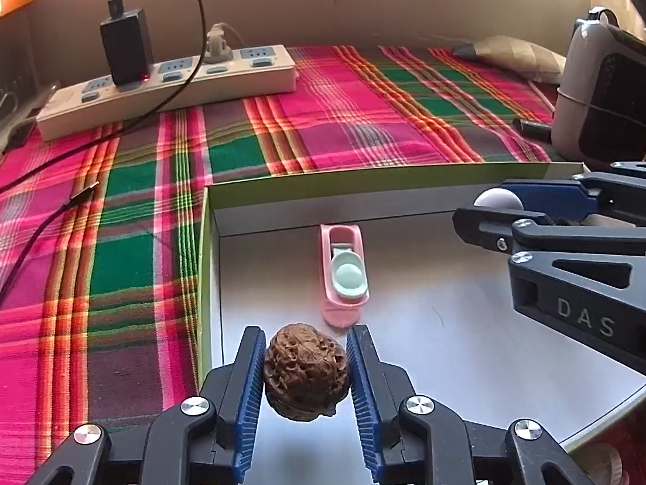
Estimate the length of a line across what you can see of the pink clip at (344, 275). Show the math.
Physical span ~ 1.8 cm
Opposite edges: (321, 276), (365, 275)
Apparent span = sqrt((365 - 321)**2 + (276 - 275)**2) = 44 px
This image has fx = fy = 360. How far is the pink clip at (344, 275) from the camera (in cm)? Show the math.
Distance = focal length * physical span / apparent span = 360 * 1.8 / 44 = 14.7 cm
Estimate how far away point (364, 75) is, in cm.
34.2
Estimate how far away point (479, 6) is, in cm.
40.8
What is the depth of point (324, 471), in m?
0.11
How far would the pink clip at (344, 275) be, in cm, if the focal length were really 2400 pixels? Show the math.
Distance = focal length * physical span / apparent span = 2400 * 1.8 / 44 = 98.2 cm
